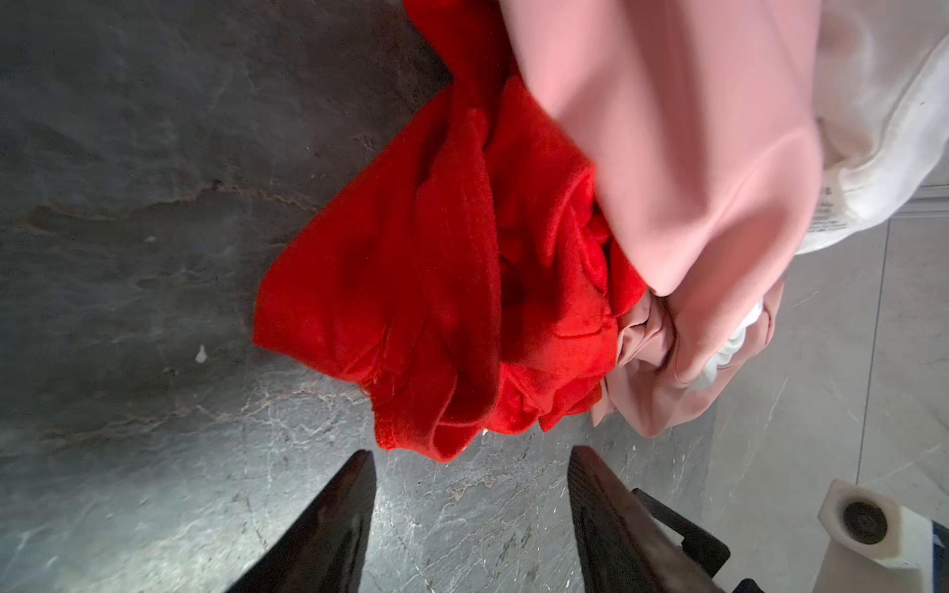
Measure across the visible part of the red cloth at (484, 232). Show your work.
Actual size ≈ 10.9 cm
Edges: (378, 443), (545, 114)
Size in the image = √((545 − 378)² + (443 − 114)²) = 369 px
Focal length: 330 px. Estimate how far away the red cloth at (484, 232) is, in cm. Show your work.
Distance = focal length × actual size / size in the image = 330 × 10.9 / 369 = 9.7 cm
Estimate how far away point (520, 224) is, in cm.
9.1
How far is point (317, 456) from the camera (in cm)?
12.1
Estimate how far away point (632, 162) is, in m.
0.092
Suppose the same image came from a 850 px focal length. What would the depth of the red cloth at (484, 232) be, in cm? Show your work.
Distance = focal length × actual size / size in the image = 850 × 10.9 / 369 = 25.1 cm
